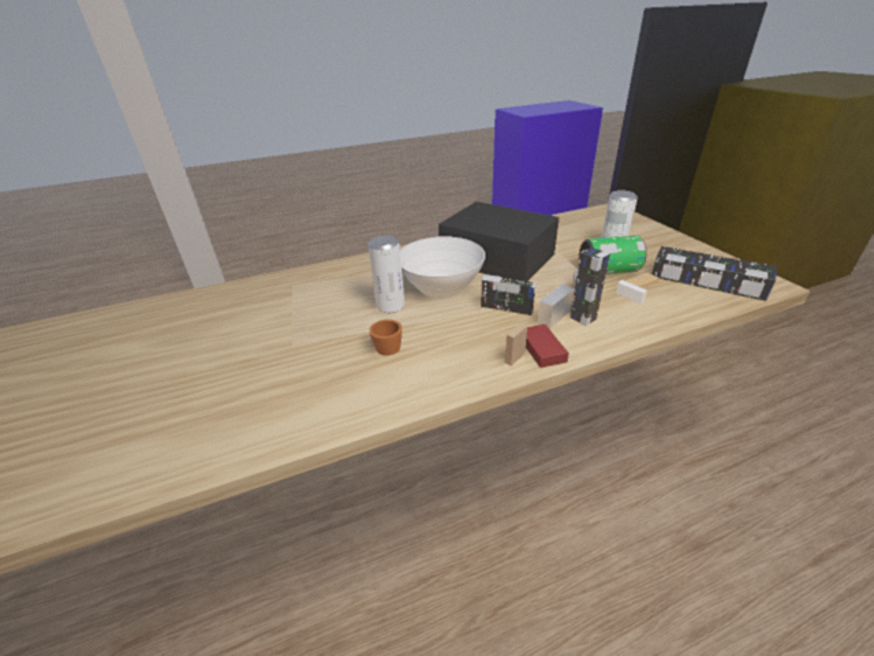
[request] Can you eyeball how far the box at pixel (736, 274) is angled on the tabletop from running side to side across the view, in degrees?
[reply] 32 degrees
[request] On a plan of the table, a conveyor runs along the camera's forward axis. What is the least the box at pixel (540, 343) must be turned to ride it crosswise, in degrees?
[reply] 75 degrees
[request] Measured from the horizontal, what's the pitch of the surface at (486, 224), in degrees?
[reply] 0 degrees
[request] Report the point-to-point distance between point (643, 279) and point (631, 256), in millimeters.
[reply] 51 mm
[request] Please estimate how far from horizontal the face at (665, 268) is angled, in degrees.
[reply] 90 degrees
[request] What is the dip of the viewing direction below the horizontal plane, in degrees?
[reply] 35 degrees
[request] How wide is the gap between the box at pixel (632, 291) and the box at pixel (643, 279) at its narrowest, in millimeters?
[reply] 18 mm
